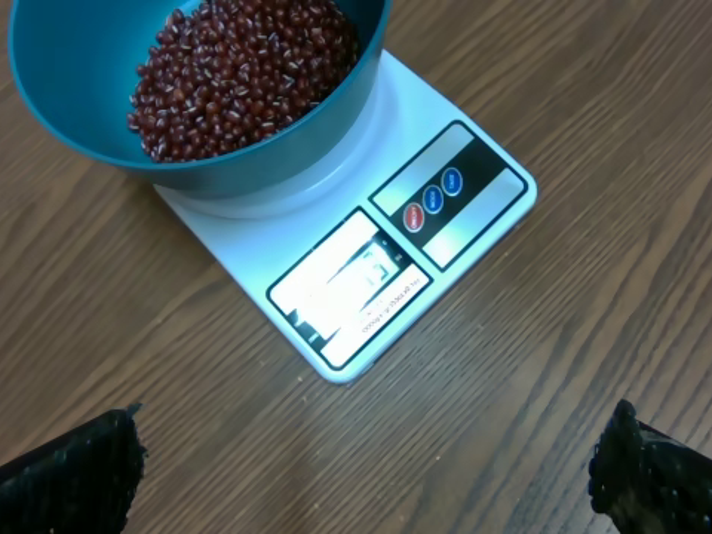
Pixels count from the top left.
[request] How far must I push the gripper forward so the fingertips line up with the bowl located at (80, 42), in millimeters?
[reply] 187 millimeters.
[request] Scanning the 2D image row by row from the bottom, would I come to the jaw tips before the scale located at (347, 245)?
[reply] Yes.
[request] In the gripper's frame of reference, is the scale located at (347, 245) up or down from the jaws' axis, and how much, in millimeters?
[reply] Down 27 millimeters.
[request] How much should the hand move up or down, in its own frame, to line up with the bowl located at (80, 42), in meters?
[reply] Up 0.069 meters.
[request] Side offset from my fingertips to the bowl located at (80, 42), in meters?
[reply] Left 0.145 meters.
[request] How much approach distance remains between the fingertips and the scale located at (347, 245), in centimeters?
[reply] 15.9 centimeters.
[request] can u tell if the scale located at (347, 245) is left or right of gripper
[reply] Left.
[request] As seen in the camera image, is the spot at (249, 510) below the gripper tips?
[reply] Yes.
